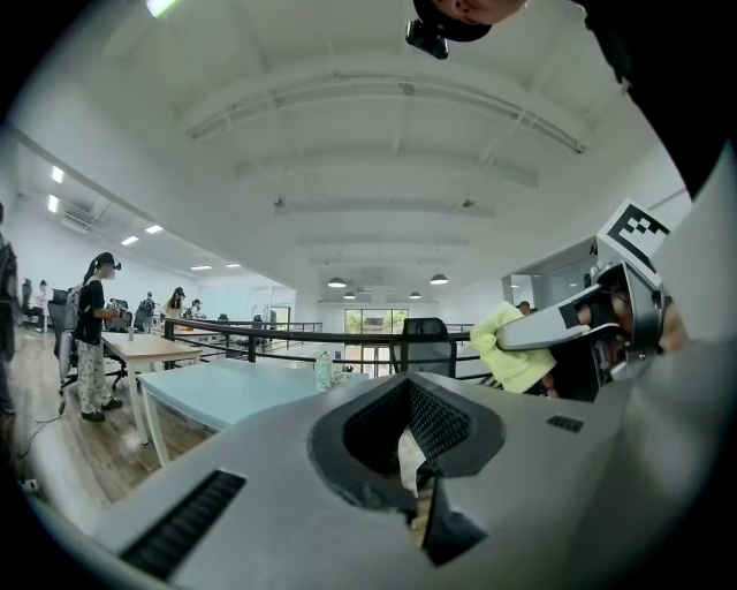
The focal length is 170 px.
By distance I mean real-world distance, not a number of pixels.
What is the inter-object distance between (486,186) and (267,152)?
422.4 centimetres

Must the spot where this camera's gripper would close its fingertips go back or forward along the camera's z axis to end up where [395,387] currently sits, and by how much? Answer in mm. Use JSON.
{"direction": "back", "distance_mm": 28}

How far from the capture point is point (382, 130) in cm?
200.1

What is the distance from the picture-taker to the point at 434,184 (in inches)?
123.09

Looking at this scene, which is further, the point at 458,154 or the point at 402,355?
the point at 458,154

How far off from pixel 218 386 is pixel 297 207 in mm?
4085

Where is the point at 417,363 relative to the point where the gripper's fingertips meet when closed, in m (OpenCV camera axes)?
(0.381, 0.493, 1.066)

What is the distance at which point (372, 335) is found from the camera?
1.45 metres

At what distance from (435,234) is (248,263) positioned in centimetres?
501.2

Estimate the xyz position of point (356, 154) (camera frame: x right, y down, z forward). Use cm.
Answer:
(-13.0, -224.7, 246.6)

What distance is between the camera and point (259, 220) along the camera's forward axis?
3.41 m

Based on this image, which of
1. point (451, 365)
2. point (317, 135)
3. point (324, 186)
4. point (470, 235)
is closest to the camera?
point (451, 365)

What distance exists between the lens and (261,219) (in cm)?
347.4

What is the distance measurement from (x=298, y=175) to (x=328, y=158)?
705 mm

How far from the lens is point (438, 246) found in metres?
5.11

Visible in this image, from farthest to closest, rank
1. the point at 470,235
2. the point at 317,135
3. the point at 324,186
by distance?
the point at 470,235 > the point at 324,186 > the point at 317,135

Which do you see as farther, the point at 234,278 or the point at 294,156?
the point at 234,278

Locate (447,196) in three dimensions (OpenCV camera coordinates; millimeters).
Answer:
(1884, -2102, 3423)

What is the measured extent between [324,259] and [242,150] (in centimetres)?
436.0

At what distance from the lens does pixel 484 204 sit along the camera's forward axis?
3.50 metres

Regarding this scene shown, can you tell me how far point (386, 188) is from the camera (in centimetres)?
333.6

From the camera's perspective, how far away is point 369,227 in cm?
473.8

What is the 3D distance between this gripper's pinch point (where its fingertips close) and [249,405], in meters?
0.79

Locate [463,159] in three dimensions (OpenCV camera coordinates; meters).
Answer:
(1.734, -2.266, 2.354)

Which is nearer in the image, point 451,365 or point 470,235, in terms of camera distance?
point 451,365

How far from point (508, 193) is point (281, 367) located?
500.9 cm

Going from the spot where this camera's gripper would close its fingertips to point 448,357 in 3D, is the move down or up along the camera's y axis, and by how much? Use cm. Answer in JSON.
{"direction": "down", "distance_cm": 47.1}
